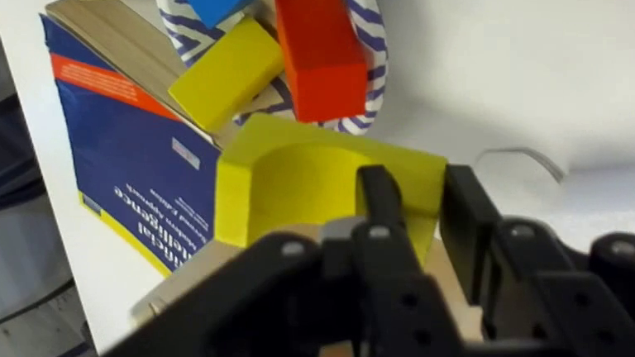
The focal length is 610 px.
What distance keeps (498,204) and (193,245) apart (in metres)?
0.278

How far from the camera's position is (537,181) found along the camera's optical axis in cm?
27.3

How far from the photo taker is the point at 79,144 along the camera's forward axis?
51.6 centimetres

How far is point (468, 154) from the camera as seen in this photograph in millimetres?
291

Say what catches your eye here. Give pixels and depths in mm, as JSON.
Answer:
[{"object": "notched yellow block", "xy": [300, 169], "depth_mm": 179}]

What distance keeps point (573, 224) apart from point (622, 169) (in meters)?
0.032

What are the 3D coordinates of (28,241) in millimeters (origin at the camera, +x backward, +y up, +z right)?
(-1376, -142, -656)

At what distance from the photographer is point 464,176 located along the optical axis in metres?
0.162

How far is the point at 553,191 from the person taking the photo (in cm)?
27.0

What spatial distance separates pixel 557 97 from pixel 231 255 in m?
0.191

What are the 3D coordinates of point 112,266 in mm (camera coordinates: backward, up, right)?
(-779, -112, -263)

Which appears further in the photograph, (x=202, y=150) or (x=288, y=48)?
(x=202, y=150)

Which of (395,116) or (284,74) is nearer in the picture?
(395,116)

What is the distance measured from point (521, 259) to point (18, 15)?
1.801ft

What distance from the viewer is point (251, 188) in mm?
172

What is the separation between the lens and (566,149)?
0.838ft

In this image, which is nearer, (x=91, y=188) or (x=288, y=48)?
(x=288, y=48)

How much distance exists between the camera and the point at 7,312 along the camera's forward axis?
4.873 feet
